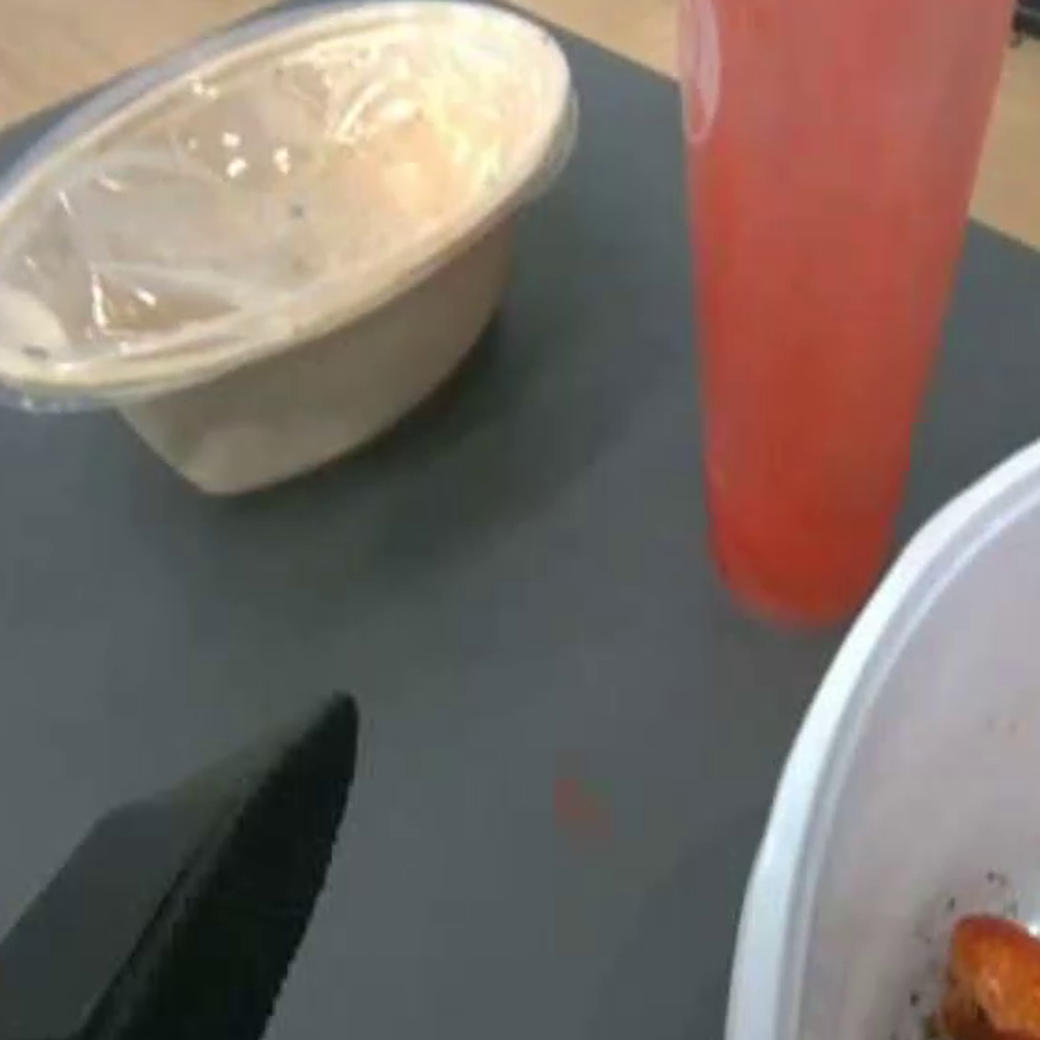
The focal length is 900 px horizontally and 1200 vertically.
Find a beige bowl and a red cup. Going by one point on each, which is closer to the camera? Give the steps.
Beige bowl: pixel (256, 228), depth ≈ 34.2 cm
Red cup: pixel (829, 264), depth ≈ 19.9 cm
Compare the depths: 19.9 < 34.2
Closer: red cup
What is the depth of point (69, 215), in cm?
29.8
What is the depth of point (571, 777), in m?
0.261
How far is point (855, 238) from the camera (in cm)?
19.5
